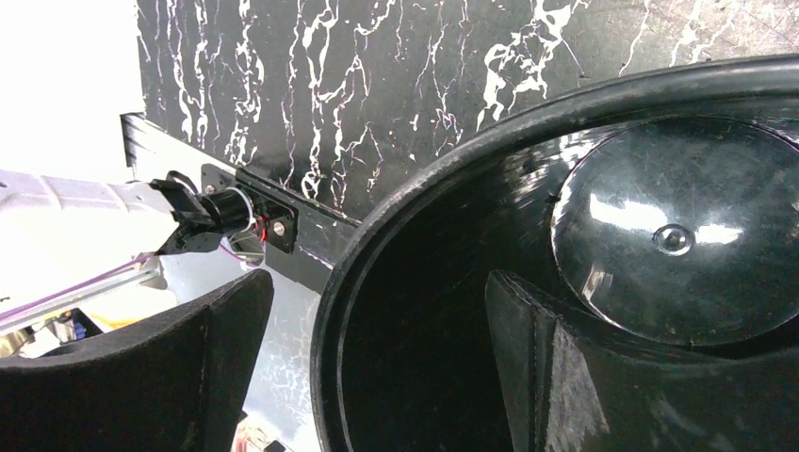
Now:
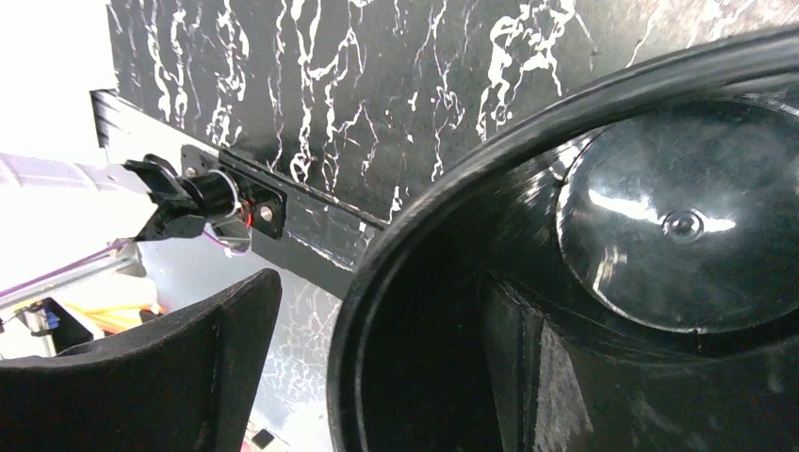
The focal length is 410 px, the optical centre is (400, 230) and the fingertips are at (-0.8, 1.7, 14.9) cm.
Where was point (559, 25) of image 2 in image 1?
[548, 50]
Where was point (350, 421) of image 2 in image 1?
[332, 411]
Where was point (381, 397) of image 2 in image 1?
[361, 392]
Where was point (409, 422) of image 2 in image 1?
[392, 418]
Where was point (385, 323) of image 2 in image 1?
[364, 322]
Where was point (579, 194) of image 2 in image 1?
[572, 209]
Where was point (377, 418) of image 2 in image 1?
[358, 411]
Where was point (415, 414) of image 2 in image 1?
[398, 411]
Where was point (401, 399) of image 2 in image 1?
[383, 392]
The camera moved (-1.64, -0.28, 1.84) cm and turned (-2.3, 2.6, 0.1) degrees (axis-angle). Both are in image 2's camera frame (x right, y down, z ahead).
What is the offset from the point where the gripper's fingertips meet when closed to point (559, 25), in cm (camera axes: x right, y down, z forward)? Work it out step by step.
Same point in image 1: (548, 50)
Lens distortion: small
Corrected for the turn = (548, 50) rotated by (2.3, -2.6, -0.1) degrees = (529, 33)
Shift in x = 529 − 559 = -30 px
Pixels from centre = 529 − 400 = 129 px
Depth = (focal length × move right − pixels from centre × move ahead) / shift = (410 × (-1.64) − 129 × 1.84) / (-30) = (-672.4 − 237.36) / (-30) = -909.76 / (-30) = 30.3 cm
Right of the camera ≈ 11.9 cm
Down from the camera ≈ -15.3 cm
Offset = (right, down, depth) − fingertips = (11.9, -15.3, 30.3) − (-0.8, 1.7, 14.9) = (12.7, -17.0, 15.4) cm
Would the fingertips close on that exact spot? no
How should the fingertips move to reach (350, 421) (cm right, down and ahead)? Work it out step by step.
Same point in image 1: (332, 411)
Lens distortion: small
Corrected for the turn = (332, 411) rotated by (2.3, -2.6, -0.1) degrees = (314, 393)
Shift in x = 314 − 350 = -36 px
Pixels from centre = 314 − 400 = -86 px
Depth = (focal length × move right − pixels from centre × move ahead) / shift = (410 × (-1.64) − (-86) × 1.84) / (-36) = (-672.4 − (-158.24)) / (-36) = -514.16 / (-36) = 14.3 cm
Right of the camera = (x − centre x) × depth / focal length = (350 − 400) × 14.3 / 410 = -1.7 cm
Down from the camera = (y − centre y) × depth / focal length = (421 − 230) × 14.3 / 410 = 6.7 cm
Offset = (right, down, depth) − fingertips = (-1.7, 6.7, 14.3) − (-0.8, 1.7, 14.9) = (-0.9, 5.0, -0.6) cm
Would the fingertips close on that exact spot? no
